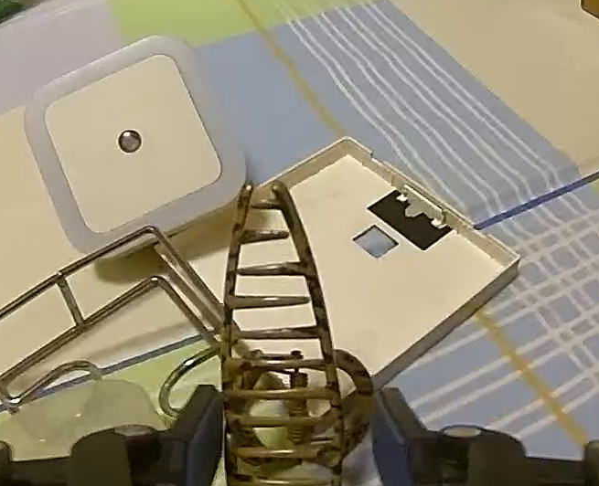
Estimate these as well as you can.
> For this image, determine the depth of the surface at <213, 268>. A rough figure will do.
23 cm
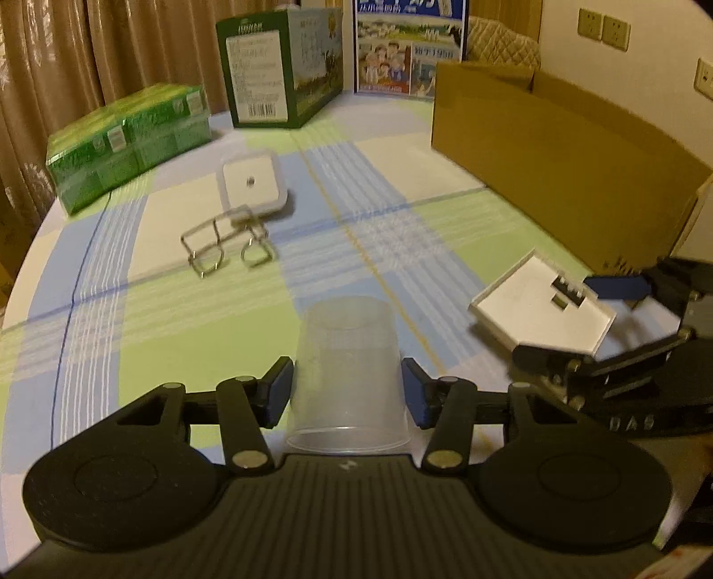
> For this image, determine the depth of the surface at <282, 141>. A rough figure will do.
45 cm
